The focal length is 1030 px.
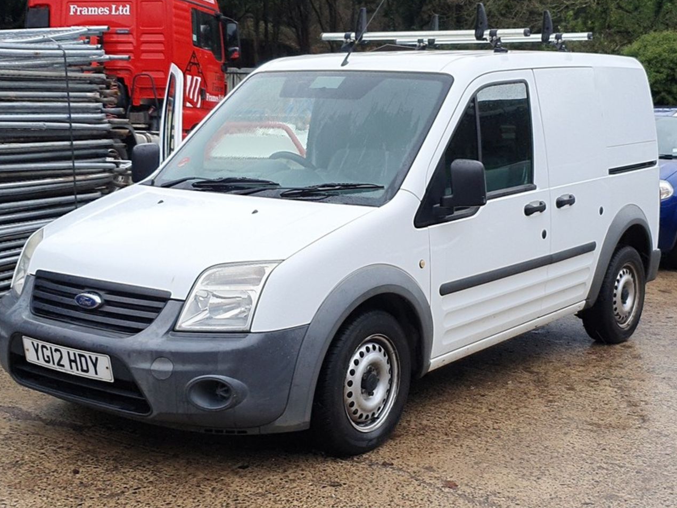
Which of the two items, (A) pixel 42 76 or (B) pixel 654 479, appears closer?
(B) pixel 654 479

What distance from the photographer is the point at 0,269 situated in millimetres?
7280

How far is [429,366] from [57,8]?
37.3 feet

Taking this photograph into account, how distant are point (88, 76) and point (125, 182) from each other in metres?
0.95

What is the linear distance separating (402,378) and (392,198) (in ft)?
2.86

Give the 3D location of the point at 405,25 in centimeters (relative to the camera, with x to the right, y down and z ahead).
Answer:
(225, -770, 3452)

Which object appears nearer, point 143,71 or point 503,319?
point 503,319

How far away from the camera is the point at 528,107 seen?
584cm

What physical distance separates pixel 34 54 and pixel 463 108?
3619 mm

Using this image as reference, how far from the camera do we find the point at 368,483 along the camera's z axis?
4.52m

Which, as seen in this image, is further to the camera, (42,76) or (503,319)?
(42,76)

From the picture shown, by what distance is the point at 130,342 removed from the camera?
14.2 ft

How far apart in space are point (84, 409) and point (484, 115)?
2605 mm

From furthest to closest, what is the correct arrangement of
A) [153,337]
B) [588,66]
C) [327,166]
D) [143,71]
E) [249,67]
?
[249,67] → [143,71] → [588,66] → [327,166] → [153,337]

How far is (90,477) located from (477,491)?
5.53 feet

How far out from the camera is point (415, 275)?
16.2ft

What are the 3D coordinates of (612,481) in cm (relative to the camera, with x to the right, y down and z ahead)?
(124, 103, 458)

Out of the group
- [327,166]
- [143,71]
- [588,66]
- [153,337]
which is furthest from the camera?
[143,71]

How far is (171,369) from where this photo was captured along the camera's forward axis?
4.25 m

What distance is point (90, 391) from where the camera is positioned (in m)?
4.58

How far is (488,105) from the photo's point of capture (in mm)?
5534

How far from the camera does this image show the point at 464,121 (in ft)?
17.6

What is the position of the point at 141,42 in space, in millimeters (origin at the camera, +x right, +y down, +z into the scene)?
(-2722, -2939, 14468)
